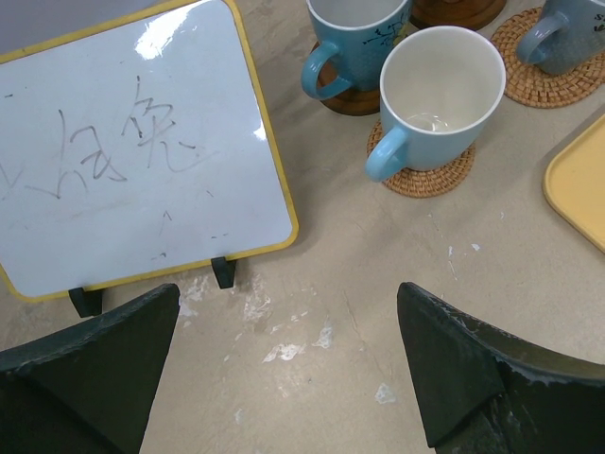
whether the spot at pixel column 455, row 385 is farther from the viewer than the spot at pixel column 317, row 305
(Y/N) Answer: N
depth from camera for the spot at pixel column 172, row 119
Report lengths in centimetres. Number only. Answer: 30.1
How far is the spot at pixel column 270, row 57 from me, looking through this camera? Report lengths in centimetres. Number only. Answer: 41.2
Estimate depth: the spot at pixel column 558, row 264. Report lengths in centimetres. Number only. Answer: 31.1
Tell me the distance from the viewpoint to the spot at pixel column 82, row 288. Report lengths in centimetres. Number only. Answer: 35.3
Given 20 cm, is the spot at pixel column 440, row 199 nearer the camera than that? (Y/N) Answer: N
